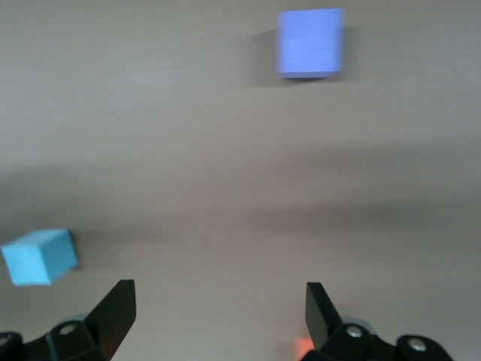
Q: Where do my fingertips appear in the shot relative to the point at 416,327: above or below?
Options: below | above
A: above
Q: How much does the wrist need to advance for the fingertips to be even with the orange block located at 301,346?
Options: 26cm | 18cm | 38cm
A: 26cm
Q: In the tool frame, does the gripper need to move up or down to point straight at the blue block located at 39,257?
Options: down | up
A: down
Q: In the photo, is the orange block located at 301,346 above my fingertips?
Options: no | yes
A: no
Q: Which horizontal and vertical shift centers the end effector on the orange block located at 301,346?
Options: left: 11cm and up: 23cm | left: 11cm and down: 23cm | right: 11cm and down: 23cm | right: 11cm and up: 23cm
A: right: 11cm and down: 23cm
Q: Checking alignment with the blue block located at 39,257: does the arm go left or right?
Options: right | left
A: left
